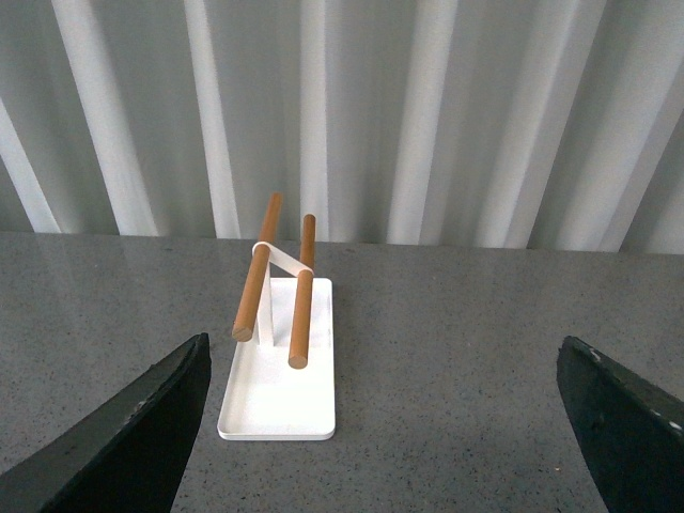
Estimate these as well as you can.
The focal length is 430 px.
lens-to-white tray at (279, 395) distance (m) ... 0.43
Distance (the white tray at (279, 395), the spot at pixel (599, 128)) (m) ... 0.59
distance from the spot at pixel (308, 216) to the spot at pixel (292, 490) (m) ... 0.29
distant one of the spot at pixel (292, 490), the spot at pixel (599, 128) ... spot at pixel (599, 128)
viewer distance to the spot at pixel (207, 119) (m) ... 0.58
